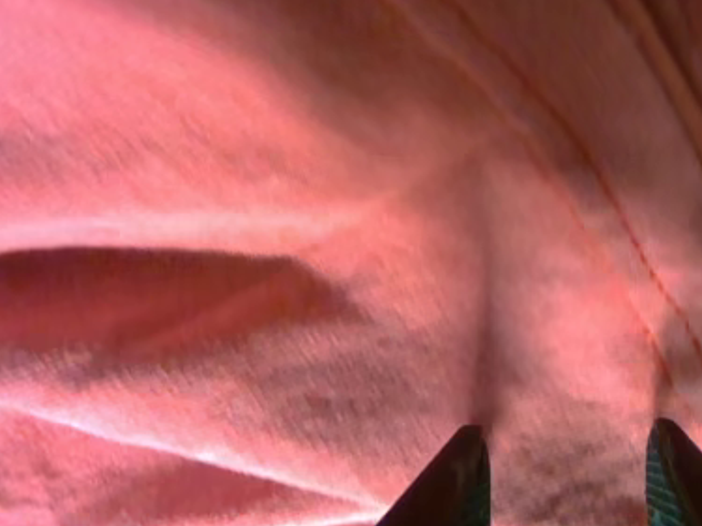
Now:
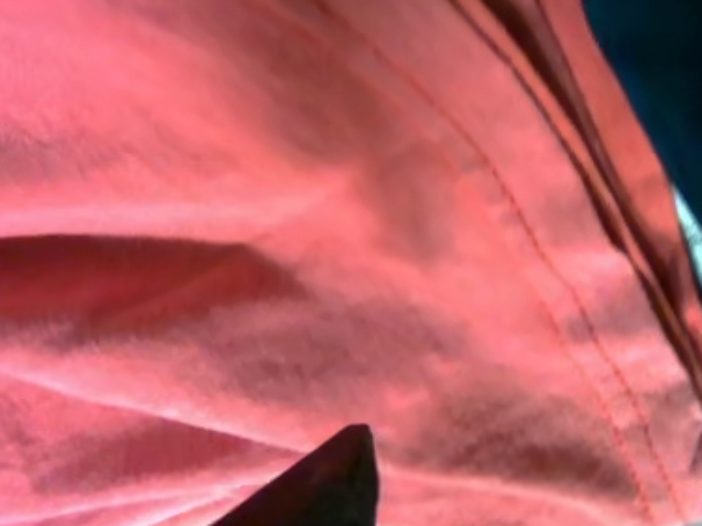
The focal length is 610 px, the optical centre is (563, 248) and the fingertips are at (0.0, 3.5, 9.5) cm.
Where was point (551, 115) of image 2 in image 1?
[675, 97]
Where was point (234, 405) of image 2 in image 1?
[279, 448]
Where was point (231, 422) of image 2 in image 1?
[275, 467]
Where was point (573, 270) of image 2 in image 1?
[688, 292]
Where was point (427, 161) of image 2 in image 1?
[513, 157]
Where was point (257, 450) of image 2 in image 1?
[305, 494]
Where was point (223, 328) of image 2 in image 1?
[265, 357]
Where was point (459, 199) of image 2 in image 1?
[551, 204]
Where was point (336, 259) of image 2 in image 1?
[395, 275]
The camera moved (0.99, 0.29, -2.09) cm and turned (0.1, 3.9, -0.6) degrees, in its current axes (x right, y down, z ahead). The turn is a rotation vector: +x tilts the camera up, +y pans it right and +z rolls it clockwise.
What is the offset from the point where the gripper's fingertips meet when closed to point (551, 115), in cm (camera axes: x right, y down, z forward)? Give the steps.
Same point in image 1: (675, 97)
Lens distortion: small
Corrected for the turn = (675, 97) rotated by (-0.1, -3.9, 0.6) degrees = (634, 101)
Disparity in x = 634 − 551 = 83 px
Pixels from centre = 634 − 563 = 71 px
Depth = (focal length × move right − pixels from centre × move ahead) ÷ disparity = (610 × 0.99 − 71 × (-2.09)) ÷ 83 = (603.9 − (-148.39)) ÷ 83 = 752.29 ÷ 83 = 9.1 cm
Right of the camera = (x − centre x) × depth ÷ focal length = (551 − 563) × 9.1 ÷ 610 = -0.2 cm
Down from the camera = (y − centre y) × depth ÷ focal length = (115 − 248) × 9.1 ÷ 610 = -2.0 cm
From the fingertips = (right, down, depth) − fingertips = (-0.2, -2.0, 9.1) − (0.0, 3.5, 9.5) = (-0.2, -5.5, -0.4) cm
Between the fingers? no
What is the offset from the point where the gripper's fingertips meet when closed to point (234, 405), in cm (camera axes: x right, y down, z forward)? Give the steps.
Same point in image 1: (279, 448)
Lens distortion: small
Corrected for the turn = (279, 448) rotated by (-0.1, -3.9, 0.6) degrees = (224, 453)
Disparity in y = 453 − 405 = 48 px
Pixels from centre = 453 − 248 = 205 px
Depth = (focal length × move down − pixels from centre × move ahead) ÷ disparity = (610 × 0.29 − 205 × (-2.09)) ÷ 48 = (176.9 − (-428.45)) ÷ 48 = 605.35 ÷ 48 = 12.6 cm
Right of the camera = (x − centre x) × depth ÷ focal length = (234 − 563) × 12.6 ÷ 610 = -6.8 cm
Down from the camera = (y − centre y) × depth ÷ focal length = (405 − 248) × 12.6 ÷ 610 = 3.2 cm
From the fingertips = (right, down, depth) − fingertips = (-6.8, 3.2, 12.6) − (0.0, 3.5, 9.5) = (-6.8, -0.3, 3.1) cm
Between the fingers? no
